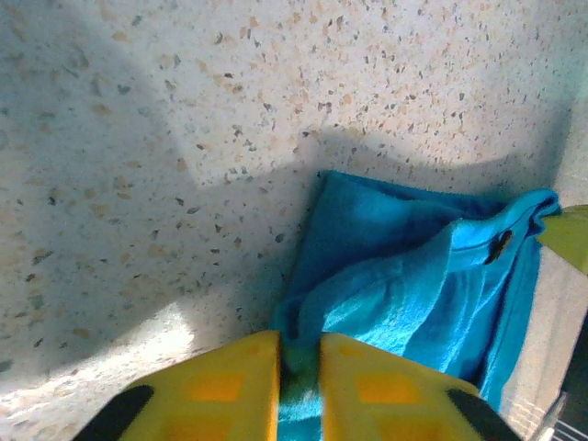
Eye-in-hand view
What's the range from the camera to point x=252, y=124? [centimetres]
10
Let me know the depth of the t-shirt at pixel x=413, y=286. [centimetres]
12
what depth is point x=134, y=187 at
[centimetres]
8
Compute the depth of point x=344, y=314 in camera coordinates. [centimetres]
10
